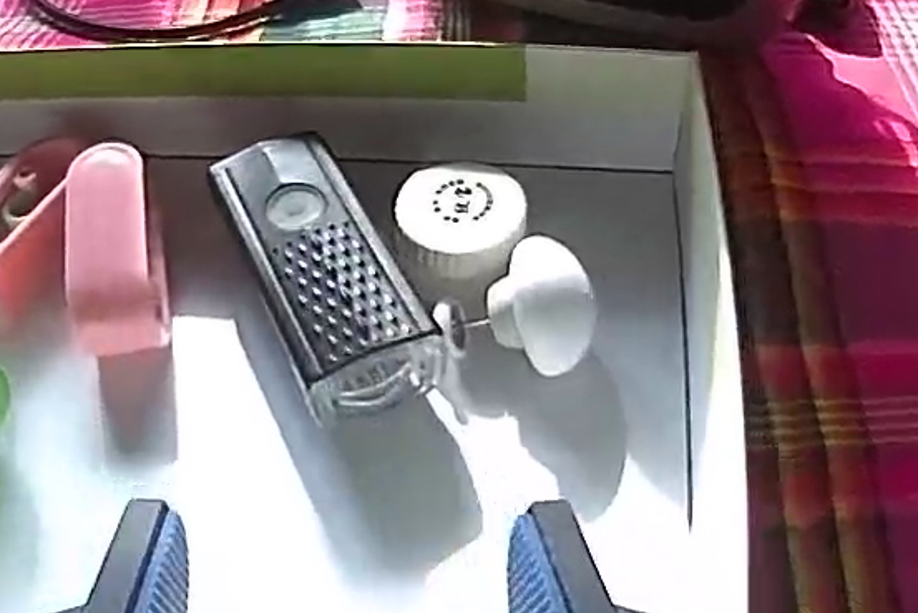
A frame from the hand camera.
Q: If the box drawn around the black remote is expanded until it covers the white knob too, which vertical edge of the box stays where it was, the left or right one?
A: Left
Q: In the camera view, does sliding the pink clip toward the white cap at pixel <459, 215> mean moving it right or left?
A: Right
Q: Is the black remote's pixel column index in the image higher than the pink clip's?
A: Yes
